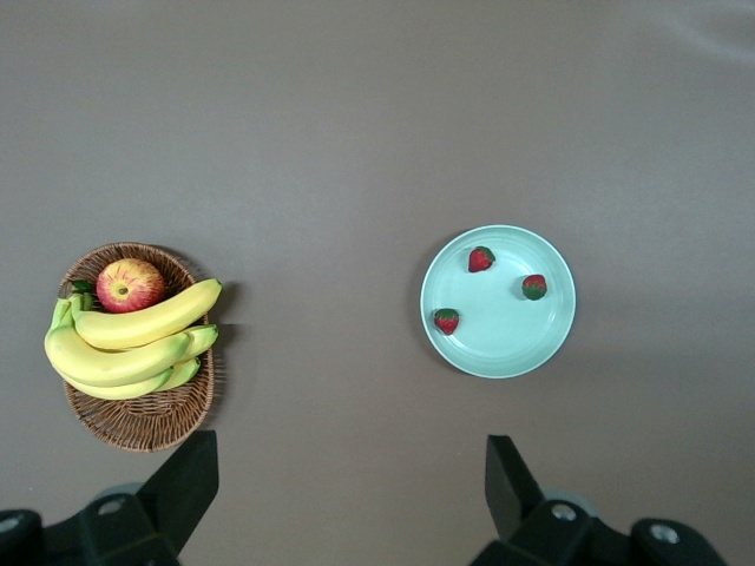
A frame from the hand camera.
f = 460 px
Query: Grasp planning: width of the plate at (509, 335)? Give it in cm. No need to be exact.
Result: Close to 20 cm.
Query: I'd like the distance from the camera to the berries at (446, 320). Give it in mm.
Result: I'd estimate 586 mm.
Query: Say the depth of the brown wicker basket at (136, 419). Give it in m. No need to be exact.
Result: It's 0.63 m away.
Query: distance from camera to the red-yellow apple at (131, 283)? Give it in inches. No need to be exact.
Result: It's roughly 22 in from the lens.
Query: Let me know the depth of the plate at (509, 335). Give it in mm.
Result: It's roughly 610 mm from the lens.
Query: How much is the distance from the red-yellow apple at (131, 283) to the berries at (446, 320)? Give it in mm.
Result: roughly 392 mm
